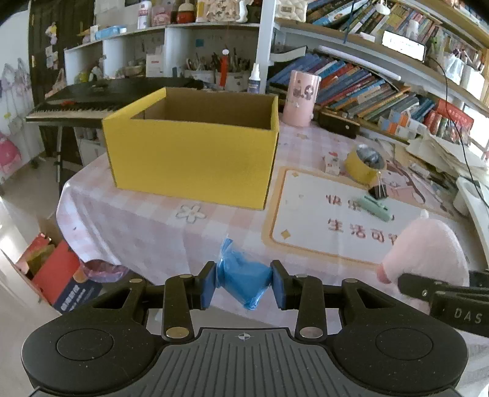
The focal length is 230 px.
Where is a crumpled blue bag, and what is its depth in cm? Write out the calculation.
Pixel: (243, 279)
Edge pixels: (219, 261), (264, 292)
Apparent size = √((264 - 219)² + (292 - 261)²) = 55 px
True size ≈ 3.5 cm
Distance = focal length × true size / apparent size = 230 × 3.5 / 55 = 14.6 cm
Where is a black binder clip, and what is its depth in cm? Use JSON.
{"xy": [377, 191], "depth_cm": 38.6}
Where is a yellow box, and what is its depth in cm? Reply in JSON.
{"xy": [196, 153], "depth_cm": 27.1}
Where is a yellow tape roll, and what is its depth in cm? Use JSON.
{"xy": [365, 163], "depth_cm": 40.4}
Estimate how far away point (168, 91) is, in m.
0.411
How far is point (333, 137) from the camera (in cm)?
60.7
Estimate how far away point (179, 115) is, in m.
0.435
